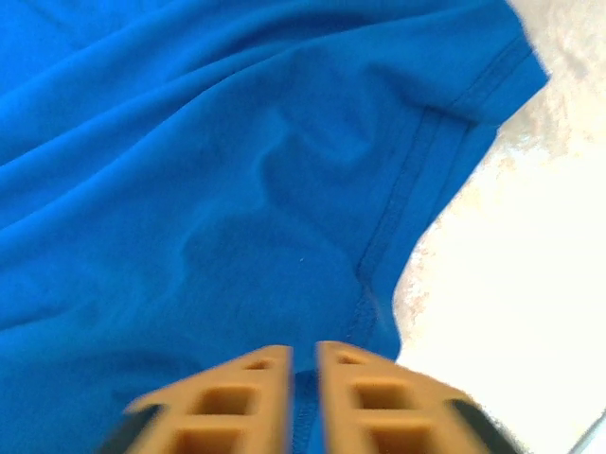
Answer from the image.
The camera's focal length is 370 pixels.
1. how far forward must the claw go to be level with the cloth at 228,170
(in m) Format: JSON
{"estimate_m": 0.093}
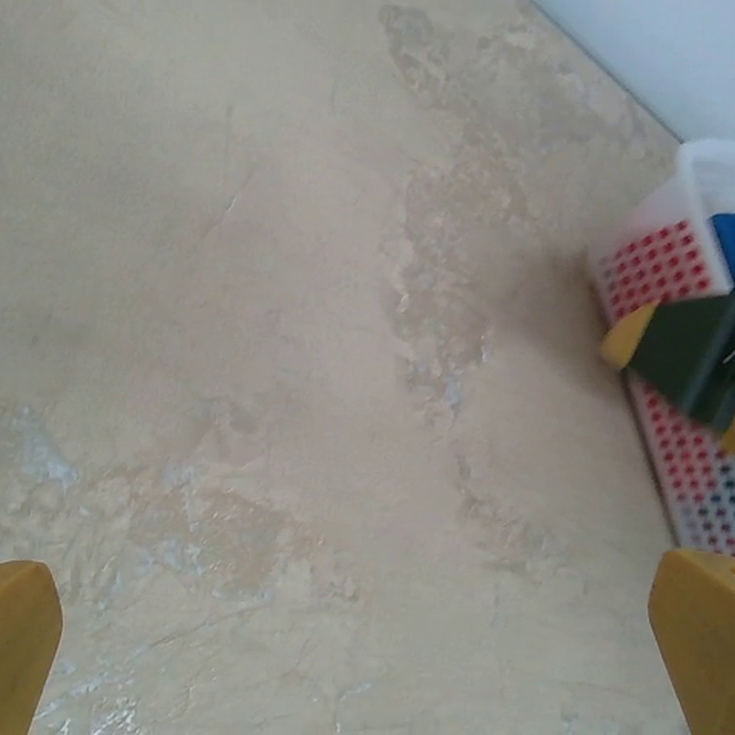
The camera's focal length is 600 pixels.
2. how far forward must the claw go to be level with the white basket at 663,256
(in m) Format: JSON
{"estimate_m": 0.348}
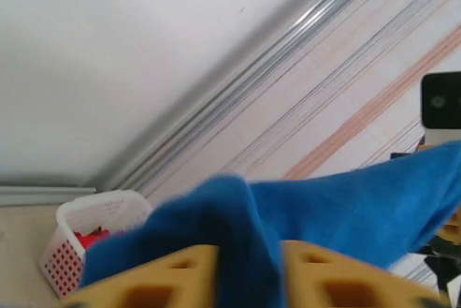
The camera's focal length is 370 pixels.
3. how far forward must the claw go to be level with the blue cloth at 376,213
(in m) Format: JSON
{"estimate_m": 0.038}
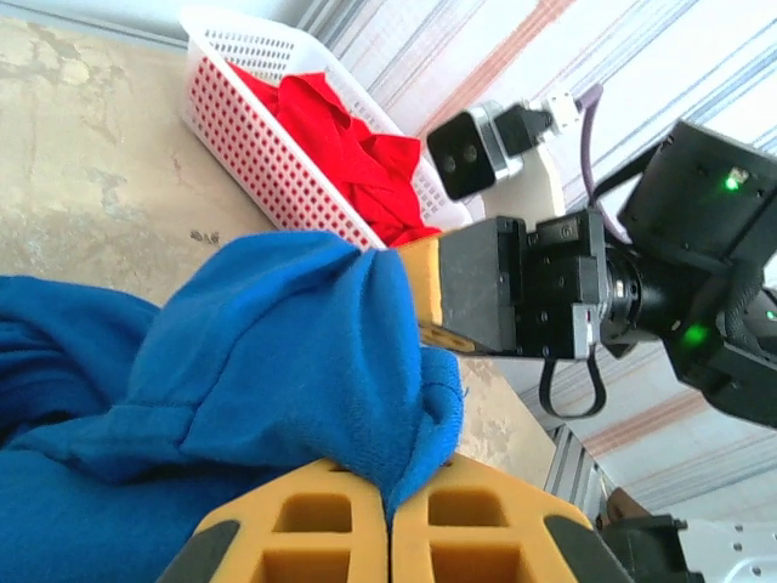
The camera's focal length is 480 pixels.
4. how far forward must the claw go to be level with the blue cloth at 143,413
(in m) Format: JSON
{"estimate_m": 0.023}
